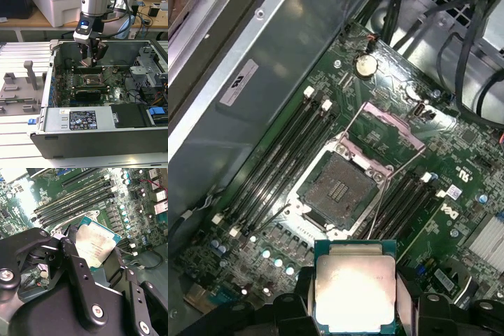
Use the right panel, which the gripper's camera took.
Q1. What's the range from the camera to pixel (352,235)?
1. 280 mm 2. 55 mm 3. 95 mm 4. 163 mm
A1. 1

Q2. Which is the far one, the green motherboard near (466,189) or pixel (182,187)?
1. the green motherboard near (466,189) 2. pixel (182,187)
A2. 1

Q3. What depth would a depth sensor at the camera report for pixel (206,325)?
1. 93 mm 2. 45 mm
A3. 1

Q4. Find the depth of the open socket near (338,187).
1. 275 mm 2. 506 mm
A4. 1

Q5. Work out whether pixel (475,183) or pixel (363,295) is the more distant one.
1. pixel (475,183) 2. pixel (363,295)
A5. 1

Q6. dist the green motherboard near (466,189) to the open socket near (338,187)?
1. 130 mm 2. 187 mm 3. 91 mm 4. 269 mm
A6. 1

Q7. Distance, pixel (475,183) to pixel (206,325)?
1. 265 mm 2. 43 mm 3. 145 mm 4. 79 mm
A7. 1

